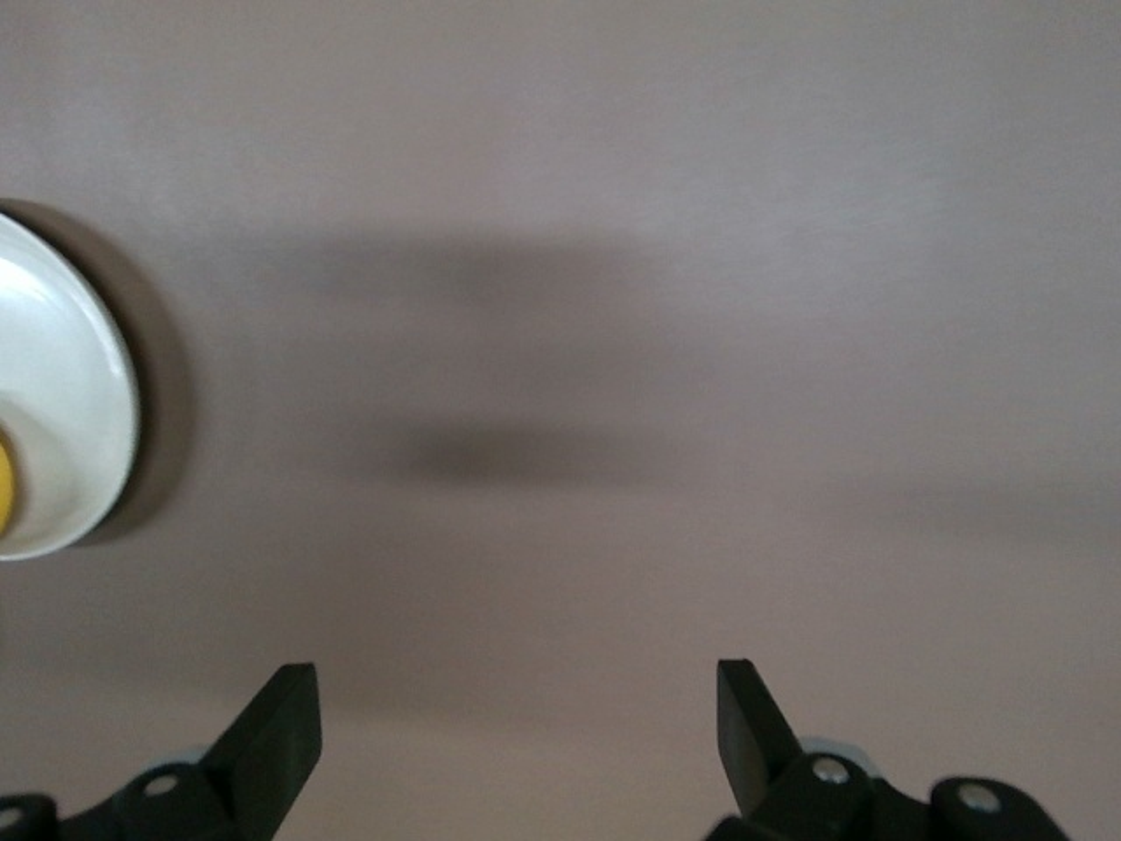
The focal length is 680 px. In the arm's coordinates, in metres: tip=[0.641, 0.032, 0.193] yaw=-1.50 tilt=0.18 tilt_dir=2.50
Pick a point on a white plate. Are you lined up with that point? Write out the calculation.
White plate: at (67, 381)
Spot straight below the gripper: (583, 447)
Offset right in the picture ≈ -0.277 m
Offset up in the picture ≈ 0.034 m
Picture right, in the arm's axes = (cos(yaw), sin(yaw)) = (cos(-1.50), sin(-1.50)) = (0.071, -0.997)
Picture up, in the arm's axes = (-sin(yaw), cos(yaw)) = (0.997, 0.071)
Move = offset right × picture right + offset up × picture up = -0.277 × (0.071, -0.997) + 0.034 × (0.997, 0.071) = (0.014, 0.279) m
Goal = tip + move = (0.641, 0.032) + (0.014, 0.279) = (0.655, 0.311) m
Distance to move = √(0.014² + 0.279²) = 0.279 m
Lined up (within 0.02 m)? 0.279 ≥ 0.02, so no
